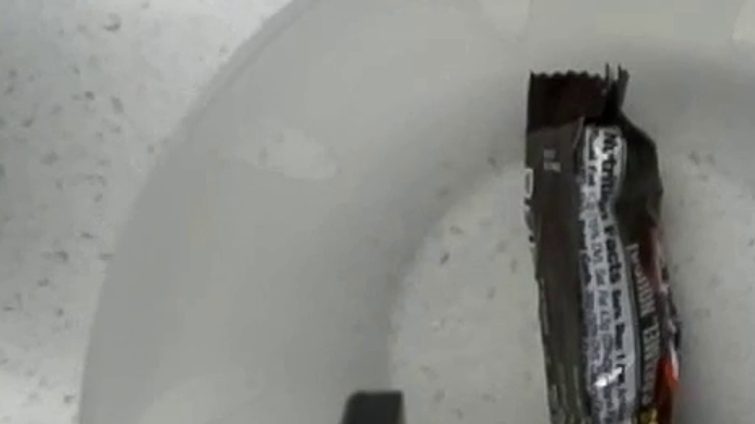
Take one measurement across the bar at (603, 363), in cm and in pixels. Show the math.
Actual span ≈ 2.8 cm
Edges: (544, 370), (677, 356)
Span in pixels = √((677 - 544)² + (370 - 356)²) = 134 px
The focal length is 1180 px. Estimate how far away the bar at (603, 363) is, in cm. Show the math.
Distance = focal length × actual span / span in pixels = 1180 × 2.8 / 134 = 24.7 cm
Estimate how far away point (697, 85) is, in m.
0.265
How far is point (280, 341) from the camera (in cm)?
24.4
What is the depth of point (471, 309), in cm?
28.6
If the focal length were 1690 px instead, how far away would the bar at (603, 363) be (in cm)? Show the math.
Distance = focal length × actual span / span in pixels = 1690 × 2.8 / 134 = 35.3 cm
